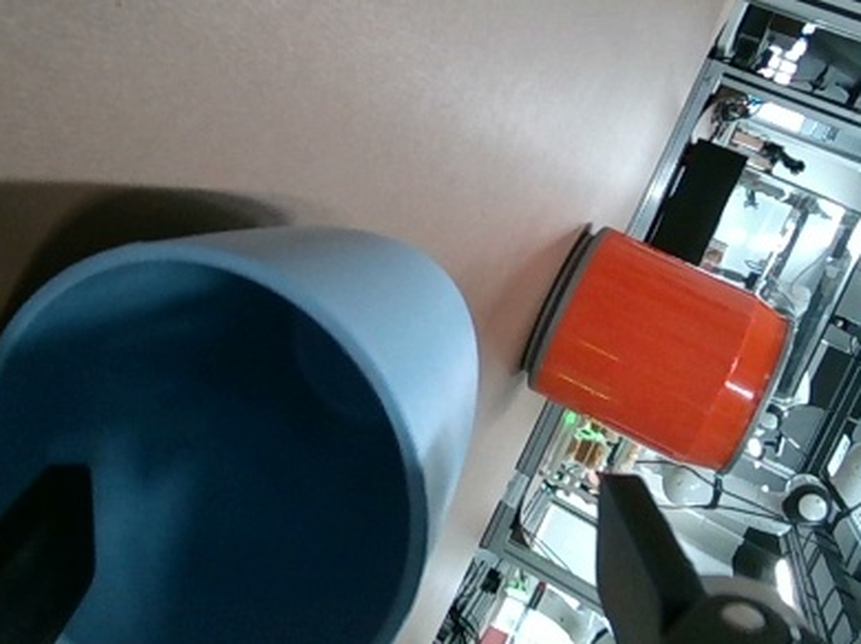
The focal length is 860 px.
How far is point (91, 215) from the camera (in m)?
0.150
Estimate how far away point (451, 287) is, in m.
0.209
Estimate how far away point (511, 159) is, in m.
0.427
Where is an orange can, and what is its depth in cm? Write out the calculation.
Pixel: (650, 347)
Edges: (616, 431), (697, 267)
Span in the image = √((697 − 616)² + (431 − 267)²) = 183 px
True span ≈ 17.1 cm
Depth = focal length × true span / span in the image = 860 × 17.1 / 183 = 80.4 cm
